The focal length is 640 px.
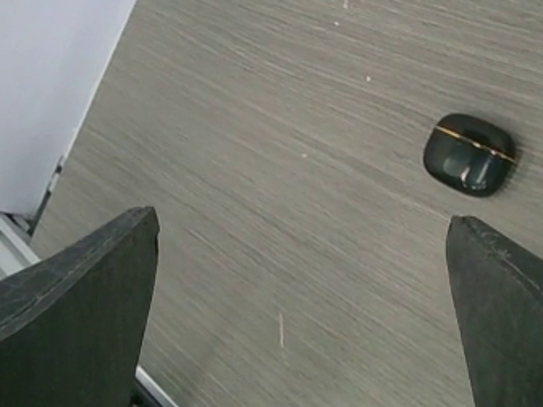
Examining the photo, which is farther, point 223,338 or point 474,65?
point 223,338

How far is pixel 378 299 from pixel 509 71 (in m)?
0.165

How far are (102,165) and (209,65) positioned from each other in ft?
0.494

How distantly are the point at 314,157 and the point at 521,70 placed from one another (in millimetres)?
155

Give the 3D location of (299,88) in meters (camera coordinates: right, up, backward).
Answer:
(0.022, 0.087, -0.472)

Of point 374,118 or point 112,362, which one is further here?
point 374,118

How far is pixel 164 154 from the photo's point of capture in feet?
1.819

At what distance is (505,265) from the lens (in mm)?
106

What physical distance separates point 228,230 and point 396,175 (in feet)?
0.482

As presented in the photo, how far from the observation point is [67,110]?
703 millimetres

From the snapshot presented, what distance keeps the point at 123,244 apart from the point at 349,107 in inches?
13.17

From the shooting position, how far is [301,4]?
1.585 ft

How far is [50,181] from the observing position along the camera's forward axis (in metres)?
0.693

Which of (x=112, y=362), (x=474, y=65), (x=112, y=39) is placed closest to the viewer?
(x=112, y=362)

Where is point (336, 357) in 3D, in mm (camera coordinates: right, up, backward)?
(43, -101, -422)

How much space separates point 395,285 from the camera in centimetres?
40.3

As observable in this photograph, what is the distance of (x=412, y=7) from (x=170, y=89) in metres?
0.236

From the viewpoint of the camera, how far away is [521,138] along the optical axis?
364 mm

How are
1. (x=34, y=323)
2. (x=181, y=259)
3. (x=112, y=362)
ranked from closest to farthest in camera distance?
(x=34, y=323) < (x=112, y=362) < (x=181, y=259)

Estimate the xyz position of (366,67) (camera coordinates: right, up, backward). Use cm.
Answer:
(6.7, 9.6, -43.8)

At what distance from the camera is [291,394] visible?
0.440 metres

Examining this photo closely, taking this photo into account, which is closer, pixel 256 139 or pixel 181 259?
pixel 256 139

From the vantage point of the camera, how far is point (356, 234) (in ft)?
1.393
